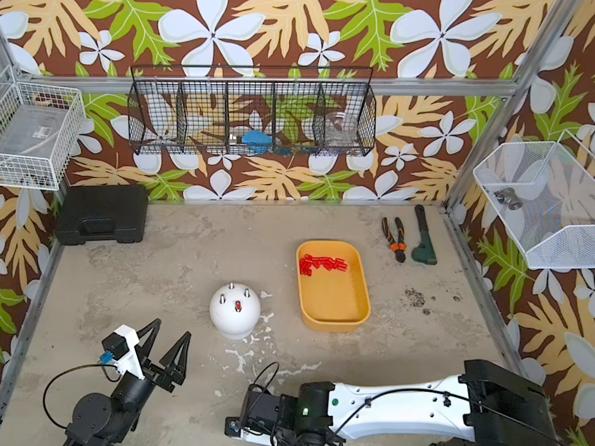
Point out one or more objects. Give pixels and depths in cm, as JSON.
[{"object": "black wire basket", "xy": [212, 111], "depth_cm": 99.6}, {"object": "black plastic tool case", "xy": [118, 213], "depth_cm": 120.4}, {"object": "white mesh basket", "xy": [563, 215], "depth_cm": 82.7}, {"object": "white wire basket", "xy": [28, 135], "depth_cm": 87.0}, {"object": "orange handled pliers", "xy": [399, 248], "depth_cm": 110.9}, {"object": "green pipe wrench", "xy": [425, 252], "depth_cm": 109.9}]
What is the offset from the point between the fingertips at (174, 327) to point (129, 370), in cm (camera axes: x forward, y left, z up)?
-7.4, 6.2, -5.4
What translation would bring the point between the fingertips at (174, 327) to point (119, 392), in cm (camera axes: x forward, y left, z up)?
-7.4, 7.8, -9.2
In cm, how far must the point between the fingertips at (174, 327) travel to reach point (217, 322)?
18.7
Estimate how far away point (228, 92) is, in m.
0.945
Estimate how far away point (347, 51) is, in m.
0.902
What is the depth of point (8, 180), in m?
0.809
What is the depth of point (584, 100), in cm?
78.1
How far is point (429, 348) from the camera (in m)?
0.938
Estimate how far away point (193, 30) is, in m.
0.860
